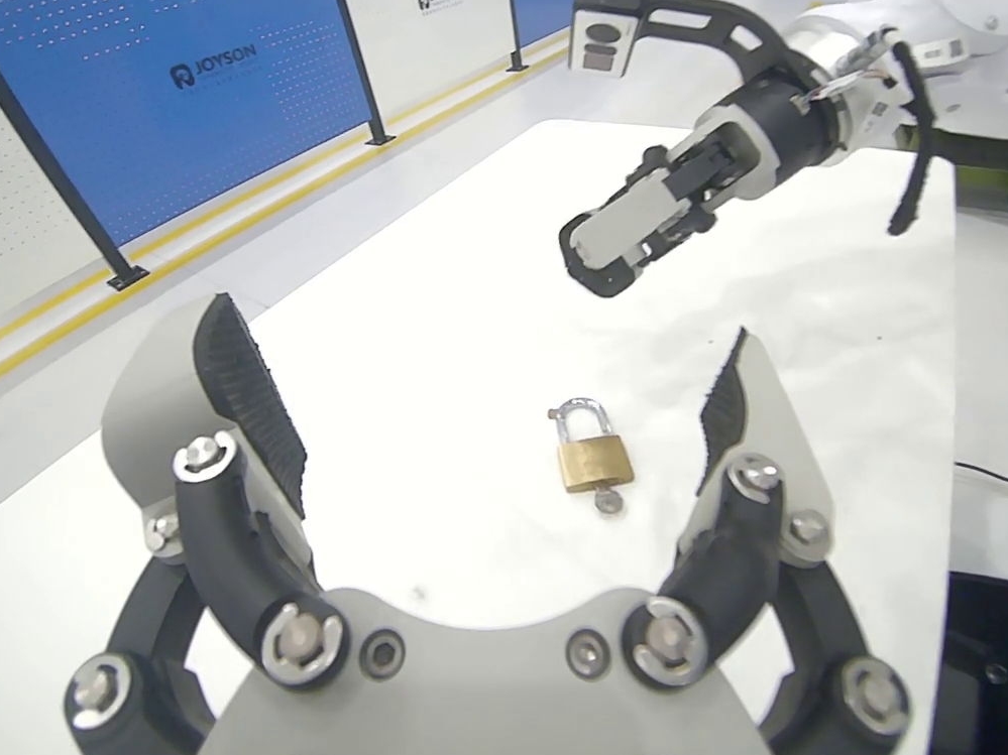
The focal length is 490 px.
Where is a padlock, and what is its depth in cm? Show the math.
Location: (588, 464)
Edge pixels: (558, 452), (617, 436)
Span in the image = √((617 − 558)² + (452 − 436)²) = 61 px
Physical span ≈ 4.2 cm
Distance = focal length × physical span ÷ span in the image = 490 × 4.2 ÷ 61 = 33.7 cm
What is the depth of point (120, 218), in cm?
184.8
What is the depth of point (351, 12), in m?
2.392
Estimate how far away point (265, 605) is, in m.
0.062
